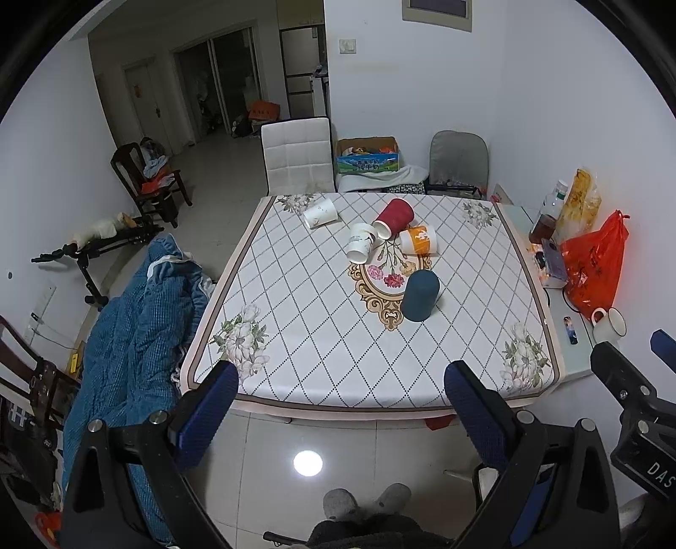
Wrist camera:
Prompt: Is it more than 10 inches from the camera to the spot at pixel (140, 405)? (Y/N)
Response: Y

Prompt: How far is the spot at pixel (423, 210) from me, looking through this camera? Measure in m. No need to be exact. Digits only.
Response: 0.78

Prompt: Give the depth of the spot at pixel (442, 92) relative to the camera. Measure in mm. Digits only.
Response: 1071

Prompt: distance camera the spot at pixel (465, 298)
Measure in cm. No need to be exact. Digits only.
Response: 57

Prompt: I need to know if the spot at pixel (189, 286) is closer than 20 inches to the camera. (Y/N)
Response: N

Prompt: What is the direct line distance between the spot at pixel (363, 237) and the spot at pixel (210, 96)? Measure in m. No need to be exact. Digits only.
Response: 5.15

